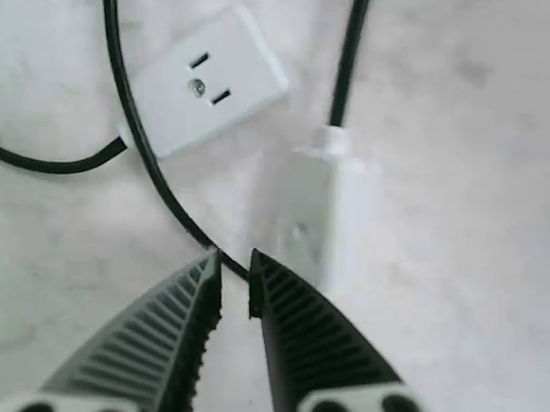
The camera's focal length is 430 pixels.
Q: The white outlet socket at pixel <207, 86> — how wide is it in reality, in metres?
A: 0.025m
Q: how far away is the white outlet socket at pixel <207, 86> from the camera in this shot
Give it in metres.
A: 0.114m
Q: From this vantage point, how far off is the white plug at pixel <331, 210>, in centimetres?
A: 13.2cm
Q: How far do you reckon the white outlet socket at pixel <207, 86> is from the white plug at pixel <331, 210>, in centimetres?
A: 5.3cm
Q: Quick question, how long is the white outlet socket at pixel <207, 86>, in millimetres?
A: 41mm
